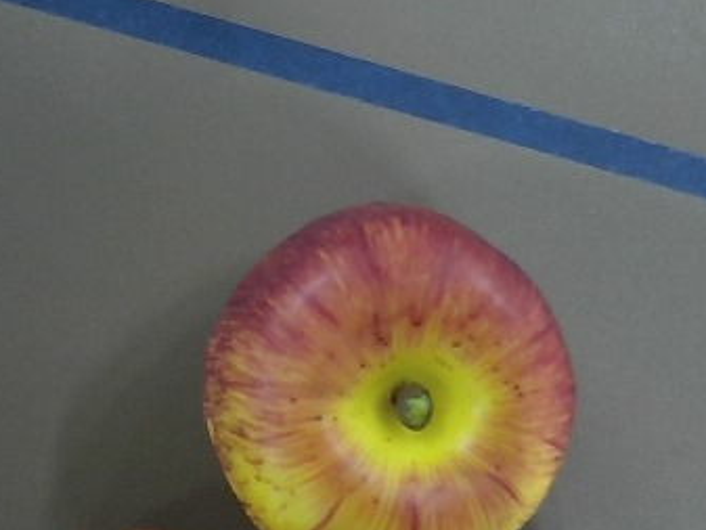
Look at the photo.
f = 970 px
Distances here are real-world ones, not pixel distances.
How far would I have to move to get from the point at (x=621, y=518) to the point at (x=241, y=11) in a straight line?
Estimated: 15.3 cm.

More than 50 cm between the camera and the point at (x=514, y=68)? (Y/N)
N

Which is nearer in depth, the point at (x=612, y=122) or the point at (x=233, y=390)?
That would be the point at (x=233, y=390).

What depth would a depth sensor at the camera report for the point at (x=241, y=11)?
Roughly 22.5 cm from the viewpoint.

Estimate the camera's range to the point at (x=369, y=72).
Depth: 23.0 cm.

Report the point-to-point distance between the point at (x=612, y=122) and the point at (x=514, y=68).
Around 2.8 cm, point to point.

Camera-to-point at (x=621, y=518) range?
The depth is 24.4 cm.

Distance between the point at (x=233, y=390) and the point at (x=277, y=38) please
approx 9.1 cm

